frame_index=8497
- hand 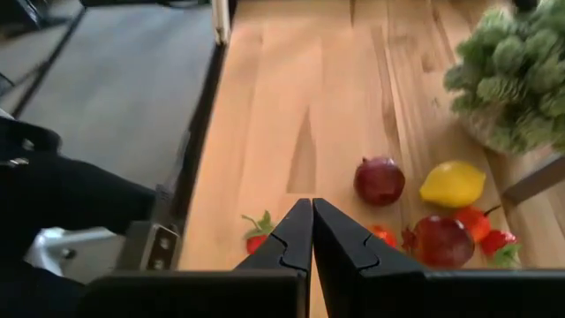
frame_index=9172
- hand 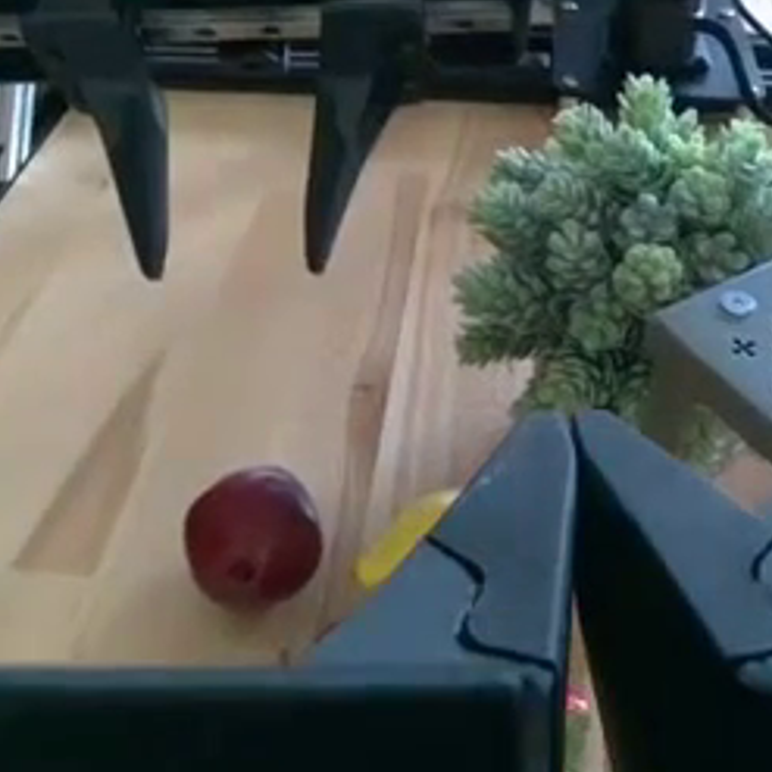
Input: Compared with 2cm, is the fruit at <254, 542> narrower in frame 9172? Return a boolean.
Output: false
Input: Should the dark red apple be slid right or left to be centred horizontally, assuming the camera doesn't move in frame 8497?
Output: left
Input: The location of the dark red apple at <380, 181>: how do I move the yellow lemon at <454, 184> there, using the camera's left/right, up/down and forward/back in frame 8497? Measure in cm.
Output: left: 6.3cm, up: 0.2cm, forward: 0.7cm
